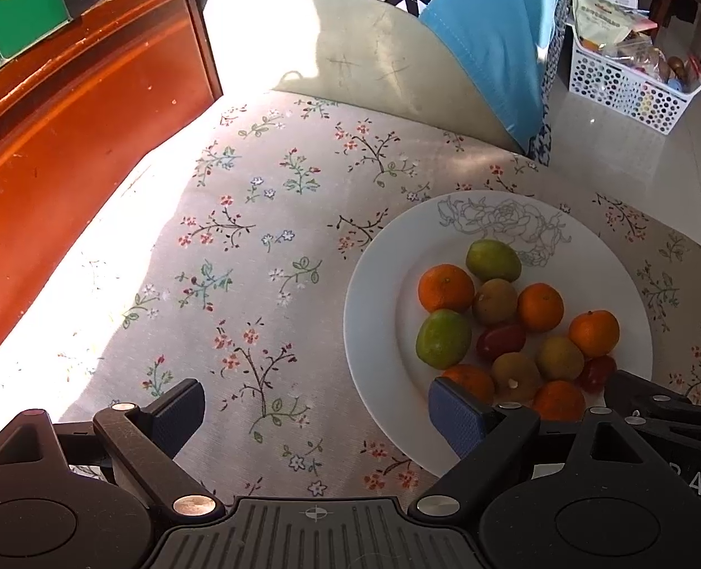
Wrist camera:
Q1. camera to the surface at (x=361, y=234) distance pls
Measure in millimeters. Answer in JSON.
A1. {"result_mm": 288}

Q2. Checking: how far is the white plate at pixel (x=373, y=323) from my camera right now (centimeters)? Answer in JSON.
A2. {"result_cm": 24}

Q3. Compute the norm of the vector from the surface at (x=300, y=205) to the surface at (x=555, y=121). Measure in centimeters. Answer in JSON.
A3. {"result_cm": 91}

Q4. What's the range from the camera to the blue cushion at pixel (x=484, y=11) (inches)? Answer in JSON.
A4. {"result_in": 9}

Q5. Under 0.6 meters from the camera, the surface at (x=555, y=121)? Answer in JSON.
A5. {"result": false}

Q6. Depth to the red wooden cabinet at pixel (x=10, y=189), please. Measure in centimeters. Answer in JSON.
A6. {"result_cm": 23}

